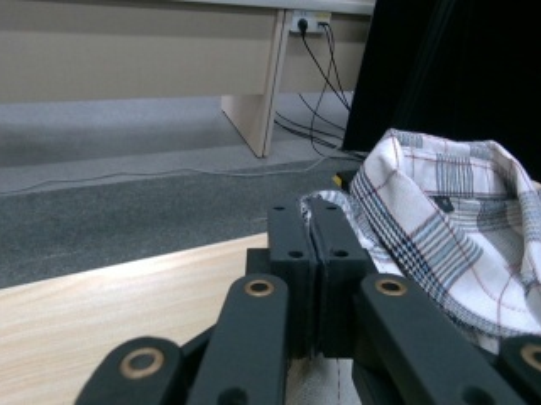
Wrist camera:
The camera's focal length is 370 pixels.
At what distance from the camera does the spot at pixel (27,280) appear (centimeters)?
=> 106.1 cm
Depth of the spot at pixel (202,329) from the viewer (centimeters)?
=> 27.8 cm
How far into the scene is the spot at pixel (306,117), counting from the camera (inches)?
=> 88.8 in
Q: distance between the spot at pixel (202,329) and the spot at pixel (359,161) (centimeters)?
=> 175.1 cm
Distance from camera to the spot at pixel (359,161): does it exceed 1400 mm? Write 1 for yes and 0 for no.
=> 1
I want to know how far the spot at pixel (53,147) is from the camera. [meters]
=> 1.636 m
